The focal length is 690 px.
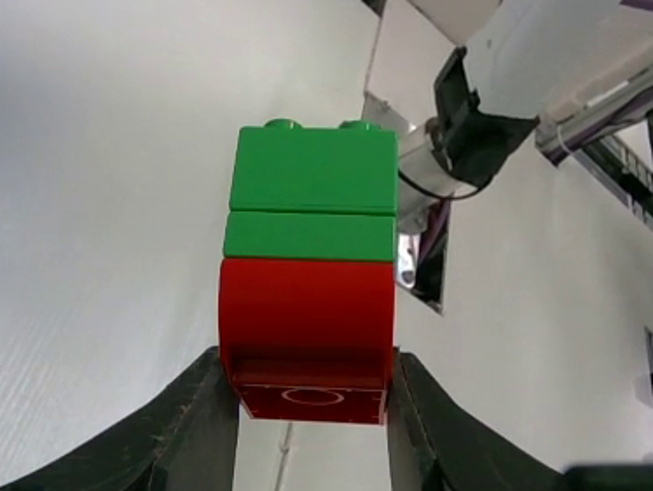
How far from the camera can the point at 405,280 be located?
0.615 meters

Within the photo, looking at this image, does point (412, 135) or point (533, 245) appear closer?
point (412, 135)

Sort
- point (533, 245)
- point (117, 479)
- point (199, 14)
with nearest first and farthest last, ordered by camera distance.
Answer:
point (117, 479)
point (199, 14)
point (533, 245)

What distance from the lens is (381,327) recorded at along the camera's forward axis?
123mm

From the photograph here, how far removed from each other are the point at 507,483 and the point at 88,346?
1.208 feet

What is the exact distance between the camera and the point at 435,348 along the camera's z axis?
0.601 metres

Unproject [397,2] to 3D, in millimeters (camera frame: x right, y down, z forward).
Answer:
(84, -286, 820)

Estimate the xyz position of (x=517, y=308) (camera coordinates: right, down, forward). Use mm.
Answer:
(202, 67, 715)

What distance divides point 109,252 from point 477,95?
11.17 inches

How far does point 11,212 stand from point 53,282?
4.8 cm

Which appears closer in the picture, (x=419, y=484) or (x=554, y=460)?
(x=419, y=484)

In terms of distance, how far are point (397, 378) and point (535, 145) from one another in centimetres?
84.6

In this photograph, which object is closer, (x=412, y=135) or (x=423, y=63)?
(x=412, y=135)

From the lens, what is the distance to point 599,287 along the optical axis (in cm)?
86.3

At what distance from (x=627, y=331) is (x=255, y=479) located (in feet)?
1.993

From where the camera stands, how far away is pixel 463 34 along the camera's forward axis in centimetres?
85.8

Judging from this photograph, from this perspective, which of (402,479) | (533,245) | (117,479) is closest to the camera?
(117,479)

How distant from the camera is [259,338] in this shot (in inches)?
4.92

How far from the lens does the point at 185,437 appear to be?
95 millimetres

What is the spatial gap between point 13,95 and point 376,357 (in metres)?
0.399

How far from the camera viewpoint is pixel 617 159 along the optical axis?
1.091 metres

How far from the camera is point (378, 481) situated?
49.4 centimetres

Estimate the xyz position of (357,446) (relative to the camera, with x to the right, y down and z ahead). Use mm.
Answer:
(23, 148, 496)
